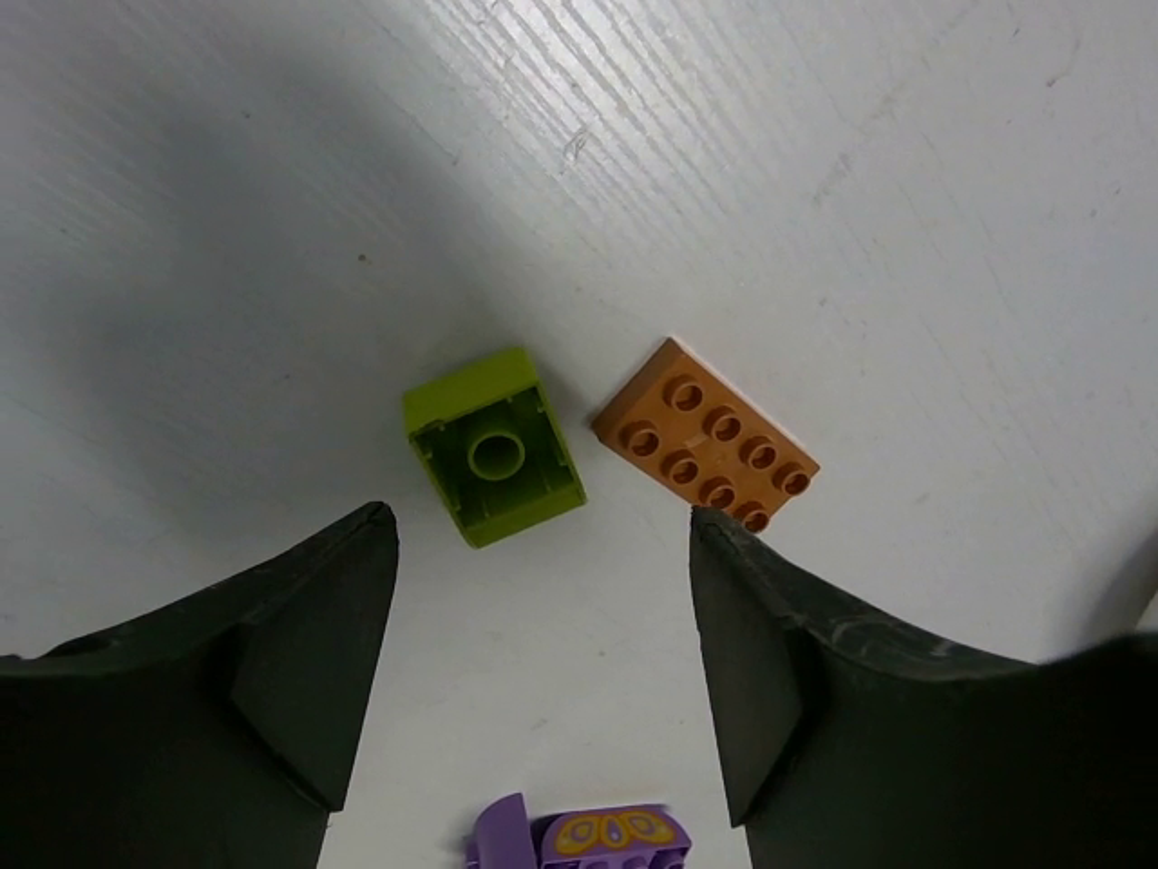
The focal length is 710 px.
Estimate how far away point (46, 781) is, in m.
0.056
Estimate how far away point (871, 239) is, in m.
0.183
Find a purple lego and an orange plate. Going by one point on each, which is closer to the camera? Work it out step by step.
Purple lego: at (628, 837), depth ≈ 28.1 cm
Orange plate: at (677, 424), depth ≈ 18.7 cm
Depths: 18.7 < 28.1
Closer to the camera: orange plate
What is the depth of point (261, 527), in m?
0.184
